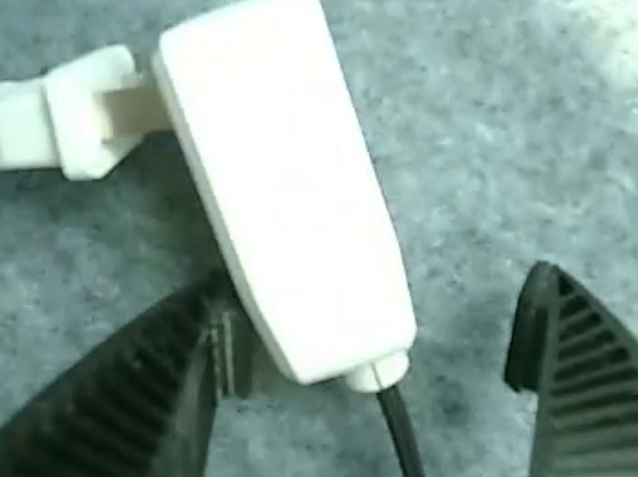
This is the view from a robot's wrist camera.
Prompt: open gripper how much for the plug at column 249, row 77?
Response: About 21 millimetres.

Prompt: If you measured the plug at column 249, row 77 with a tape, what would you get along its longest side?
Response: About 54 millimetres.

